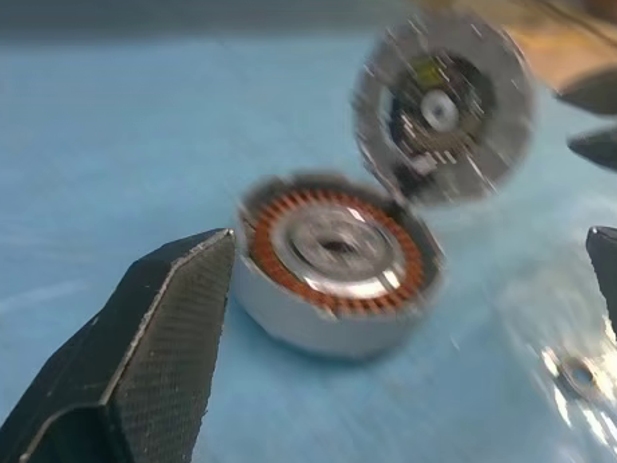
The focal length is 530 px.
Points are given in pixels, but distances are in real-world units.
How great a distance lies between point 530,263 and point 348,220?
11.3 cm

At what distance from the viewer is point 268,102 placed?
0.343 metres

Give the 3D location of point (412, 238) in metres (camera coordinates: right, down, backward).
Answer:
(0.046, 0.003, -0.229)

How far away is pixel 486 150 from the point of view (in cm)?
20.0

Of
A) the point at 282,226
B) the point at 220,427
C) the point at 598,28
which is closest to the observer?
the point at 220,427

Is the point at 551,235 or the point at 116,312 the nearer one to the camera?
the point at 116,312

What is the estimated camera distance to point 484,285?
0.250 m

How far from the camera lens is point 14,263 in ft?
0.678

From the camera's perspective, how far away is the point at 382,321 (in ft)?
0.649

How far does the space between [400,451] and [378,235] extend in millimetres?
86

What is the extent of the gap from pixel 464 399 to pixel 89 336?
163mm

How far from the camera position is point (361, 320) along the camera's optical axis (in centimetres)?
19.4

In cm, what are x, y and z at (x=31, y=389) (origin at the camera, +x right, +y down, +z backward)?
(-3.3, 1.9, -6.7)

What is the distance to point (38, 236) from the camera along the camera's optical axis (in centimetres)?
21.9

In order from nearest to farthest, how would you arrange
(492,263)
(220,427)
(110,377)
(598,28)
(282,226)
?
(110,377), (220,427), (282,226), (492,263), (598,28)

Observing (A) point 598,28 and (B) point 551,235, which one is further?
(A) point 598,28

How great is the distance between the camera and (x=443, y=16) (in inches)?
7.34

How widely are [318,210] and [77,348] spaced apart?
0.162 m

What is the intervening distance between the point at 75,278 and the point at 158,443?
0.490ft

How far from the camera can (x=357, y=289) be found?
0.665ft

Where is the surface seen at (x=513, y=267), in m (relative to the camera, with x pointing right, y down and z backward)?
(0.106, 0.019, -0.266)

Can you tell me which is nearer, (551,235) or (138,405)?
(138,405)

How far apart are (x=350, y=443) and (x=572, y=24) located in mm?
756
